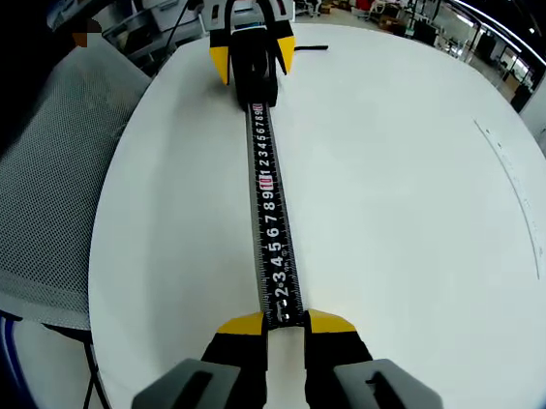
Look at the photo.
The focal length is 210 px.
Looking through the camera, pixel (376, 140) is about 17.9 cm away.
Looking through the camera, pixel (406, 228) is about 13.8 cm away.
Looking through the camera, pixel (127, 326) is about 11.8 cm away.
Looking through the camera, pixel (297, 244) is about 14.1 cm away.
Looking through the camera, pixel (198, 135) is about 19.9 cm away.
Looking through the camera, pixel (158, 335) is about 11.6 cm away.
